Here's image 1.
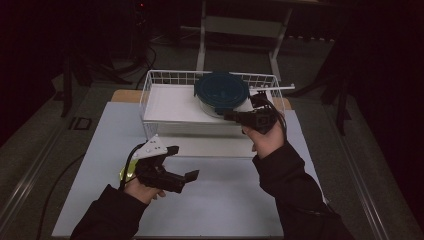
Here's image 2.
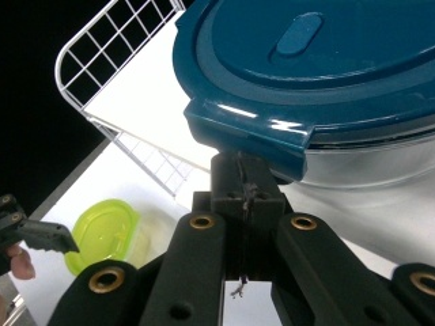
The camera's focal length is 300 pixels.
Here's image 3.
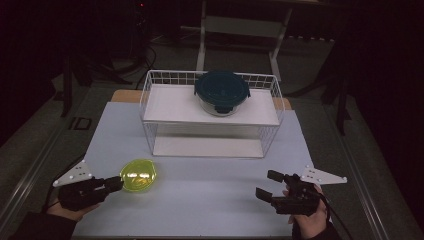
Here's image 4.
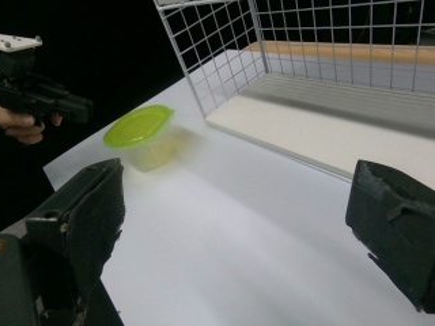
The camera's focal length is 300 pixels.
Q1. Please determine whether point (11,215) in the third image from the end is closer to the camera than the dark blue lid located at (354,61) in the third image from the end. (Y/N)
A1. N

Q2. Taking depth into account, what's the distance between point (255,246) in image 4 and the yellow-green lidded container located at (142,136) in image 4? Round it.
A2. Close to 9 inches.

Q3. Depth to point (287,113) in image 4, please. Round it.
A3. Roughly 16 inches from the viewpoint.

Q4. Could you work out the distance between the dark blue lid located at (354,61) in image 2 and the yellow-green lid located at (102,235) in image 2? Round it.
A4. approx 14 inches

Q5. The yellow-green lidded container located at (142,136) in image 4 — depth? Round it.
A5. 16 inches or so.

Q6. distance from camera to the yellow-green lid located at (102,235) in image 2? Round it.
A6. It's about 15 inches away.

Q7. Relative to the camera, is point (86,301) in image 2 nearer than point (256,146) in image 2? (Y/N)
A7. Y

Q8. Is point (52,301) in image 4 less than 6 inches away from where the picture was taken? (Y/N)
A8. Y

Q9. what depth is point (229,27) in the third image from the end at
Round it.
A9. That's 7 inches.

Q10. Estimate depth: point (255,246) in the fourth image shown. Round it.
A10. 11 inches.

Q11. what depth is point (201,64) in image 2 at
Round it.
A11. 6 inches from the camera.

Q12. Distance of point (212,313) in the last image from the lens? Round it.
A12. The depth is 10 inches.

